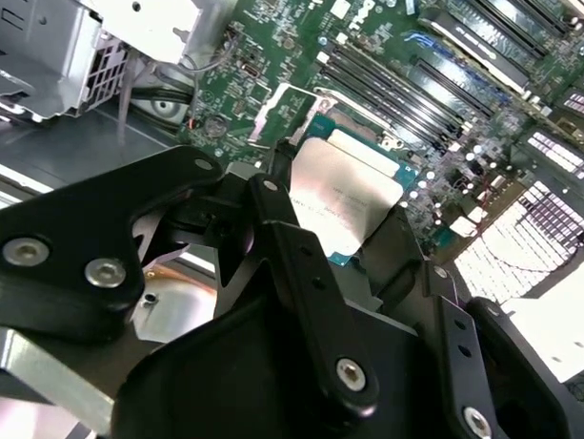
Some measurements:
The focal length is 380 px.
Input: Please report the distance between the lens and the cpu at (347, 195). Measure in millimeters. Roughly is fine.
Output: 147
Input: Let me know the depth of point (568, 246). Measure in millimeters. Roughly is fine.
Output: 278
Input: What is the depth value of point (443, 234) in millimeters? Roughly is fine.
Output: 412
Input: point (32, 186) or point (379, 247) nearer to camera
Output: point (379, 247)
